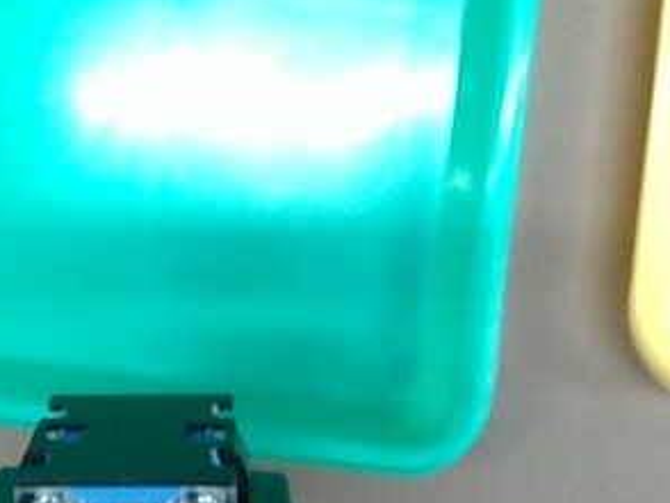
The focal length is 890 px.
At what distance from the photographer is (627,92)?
345 mm

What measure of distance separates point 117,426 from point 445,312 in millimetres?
203

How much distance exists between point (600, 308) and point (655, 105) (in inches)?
3.16

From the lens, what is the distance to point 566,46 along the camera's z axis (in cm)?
34.2

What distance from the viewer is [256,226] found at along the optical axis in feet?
1.117

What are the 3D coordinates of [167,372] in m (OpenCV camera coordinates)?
(-0.066, 0.047, 0.343)

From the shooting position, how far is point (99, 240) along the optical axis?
1.103ft

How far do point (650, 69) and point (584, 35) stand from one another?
28 millimetres

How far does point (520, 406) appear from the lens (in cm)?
35.6

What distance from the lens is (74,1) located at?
1.068 feet

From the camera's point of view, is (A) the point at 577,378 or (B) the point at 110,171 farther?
(A) the point at 577,378

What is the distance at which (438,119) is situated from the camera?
340 mm

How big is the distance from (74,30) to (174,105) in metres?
0.049

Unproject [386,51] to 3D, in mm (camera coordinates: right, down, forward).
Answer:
(19, -76, 336)

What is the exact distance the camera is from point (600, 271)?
35.2 centimetres

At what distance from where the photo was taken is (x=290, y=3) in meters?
0.332

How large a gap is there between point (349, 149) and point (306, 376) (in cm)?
9.0

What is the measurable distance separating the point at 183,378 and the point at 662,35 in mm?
213

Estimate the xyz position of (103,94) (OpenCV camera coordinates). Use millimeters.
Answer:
(-89, -61, 330)

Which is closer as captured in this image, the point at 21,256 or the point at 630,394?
the point at 21,256
